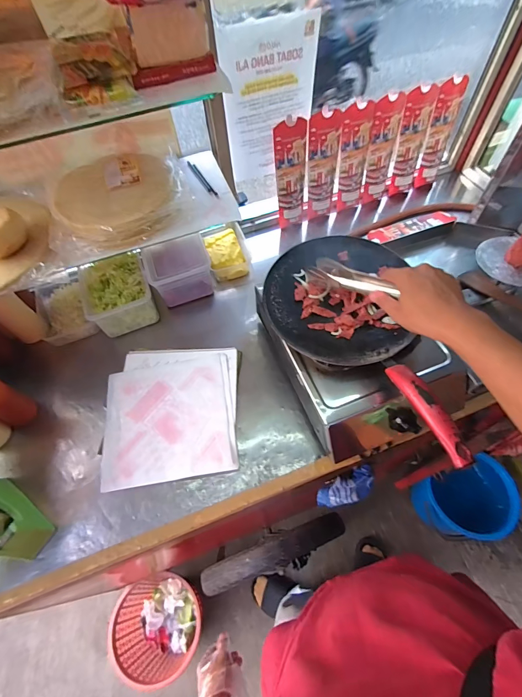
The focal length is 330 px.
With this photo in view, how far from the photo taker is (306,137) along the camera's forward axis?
785 mm

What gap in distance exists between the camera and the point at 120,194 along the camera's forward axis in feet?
1.972

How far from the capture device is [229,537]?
45.75 inches

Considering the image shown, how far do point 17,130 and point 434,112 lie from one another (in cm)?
93.7

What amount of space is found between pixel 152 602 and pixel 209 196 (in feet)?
4.661

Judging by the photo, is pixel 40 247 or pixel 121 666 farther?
pixel 121 666

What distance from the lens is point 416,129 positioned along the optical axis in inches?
34.08

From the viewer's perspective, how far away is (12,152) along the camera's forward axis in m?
0.625

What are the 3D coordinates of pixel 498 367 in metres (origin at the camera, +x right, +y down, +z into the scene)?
(0.279, 0.022, 0.386)

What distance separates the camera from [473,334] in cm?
40.2

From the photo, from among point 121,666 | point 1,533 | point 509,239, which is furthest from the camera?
point 121,666

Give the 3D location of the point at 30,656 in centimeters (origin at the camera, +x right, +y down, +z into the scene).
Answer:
(-90.1, 120.3, 128.4)

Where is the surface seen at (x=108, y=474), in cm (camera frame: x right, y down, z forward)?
(-28.6, 23.6, 61.9)

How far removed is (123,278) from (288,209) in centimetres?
46.8

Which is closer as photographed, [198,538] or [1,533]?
[1,533]

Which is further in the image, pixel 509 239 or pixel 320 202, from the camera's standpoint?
pixel 320 202

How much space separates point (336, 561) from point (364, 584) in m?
1.059

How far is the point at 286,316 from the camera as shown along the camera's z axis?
61.3 centimetres

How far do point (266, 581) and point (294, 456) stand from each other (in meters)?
0.961

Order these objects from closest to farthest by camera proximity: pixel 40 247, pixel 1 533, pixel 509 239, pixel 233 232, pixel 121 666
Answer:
pixel 1 533, pixel 40 247, pixel 509 239, pixel 233 232, pixel 121 666

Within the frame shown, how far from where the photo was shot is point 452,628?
300 millimetres

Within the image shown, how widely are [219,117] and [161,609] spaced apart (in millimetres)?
1579

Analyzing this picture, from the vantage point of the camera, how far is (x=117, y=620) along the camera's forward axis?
1.104 meters
